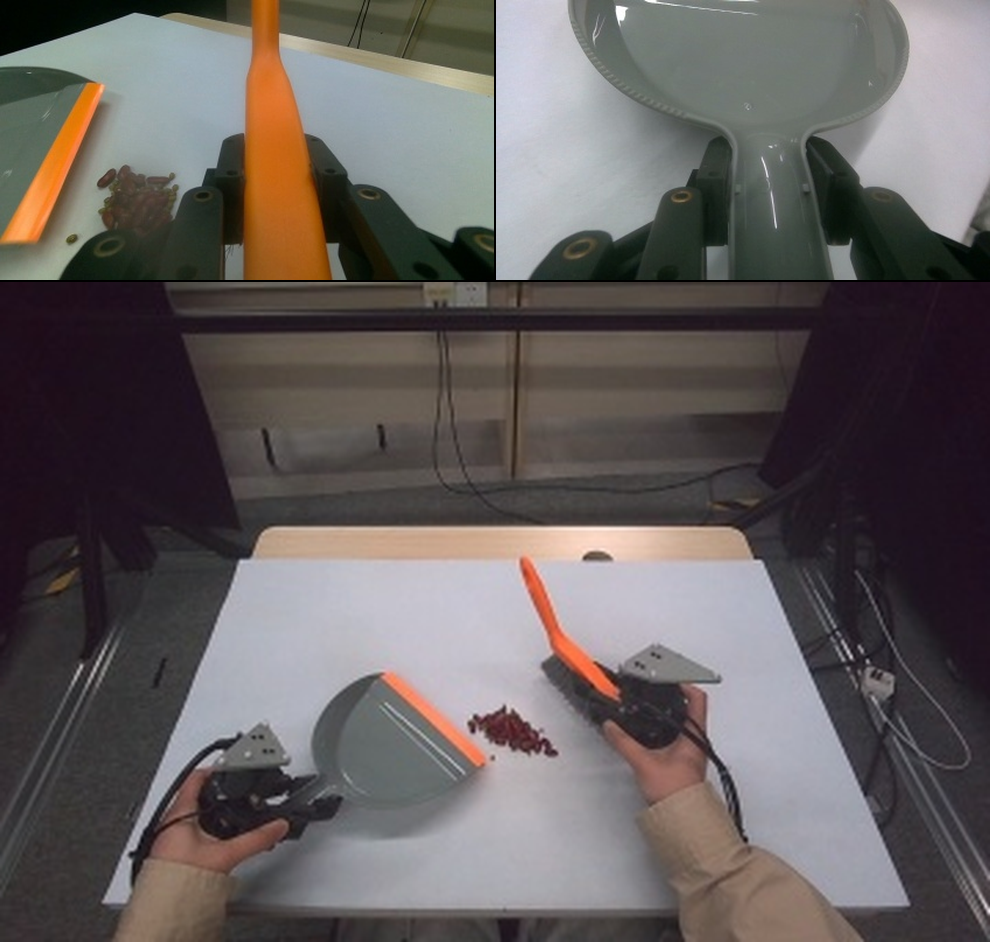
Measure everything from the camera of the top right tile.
### How far from the camera would you say the dustpan located at [747, 70] is, in cm?
13.3

### Let me know whether pixel [599, 104] is farther from the camera than 20 centimetres. Answer yes or no.
no

### Are the camera and pixel [750, 76] separated by more than 7 centimetres? Answer yes or no.
yes

### Tell me the distance between the camera and pixel [640, 244]. Give it in cm.
6.3

### Please tell me the depth of pixel [927, 12] as seen from the camera. Give it in cm.
22.4

